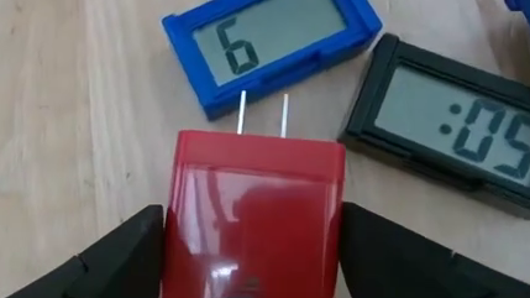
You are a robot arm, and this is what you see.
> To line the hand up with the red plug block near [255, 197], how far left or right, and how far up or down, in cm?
right by 0.1 centimeters / up by 1.0 centimeters
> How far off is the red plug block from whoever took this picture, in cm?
around 9.9 centimeters
